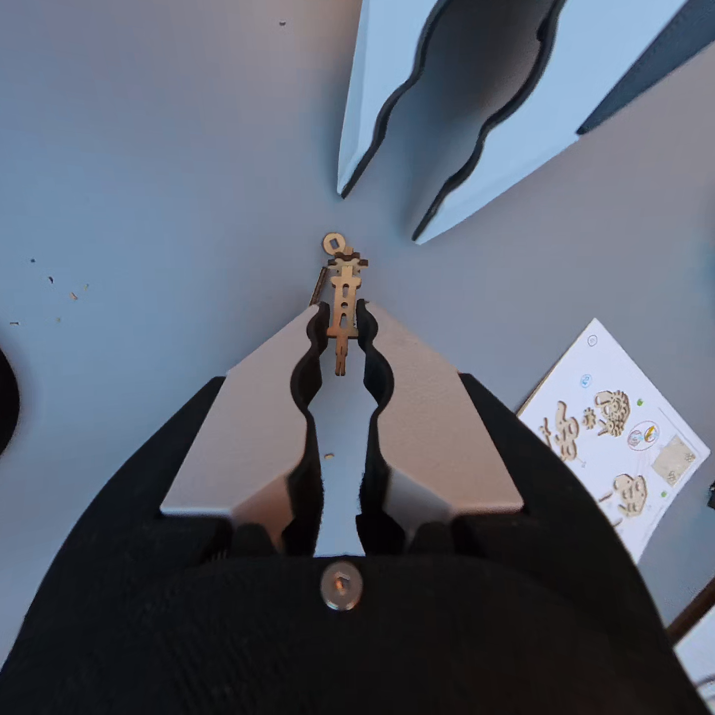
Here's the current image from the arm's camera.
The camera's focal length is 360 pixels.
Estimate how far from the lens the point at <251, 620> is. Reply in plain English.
4.9 centimeters.
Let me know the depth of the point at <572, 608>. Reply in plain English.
Estimated at 5.3 centimeters.
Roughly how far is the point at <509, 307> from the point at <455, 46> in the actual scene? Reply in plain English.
That's roughly 12.2 centimeters.
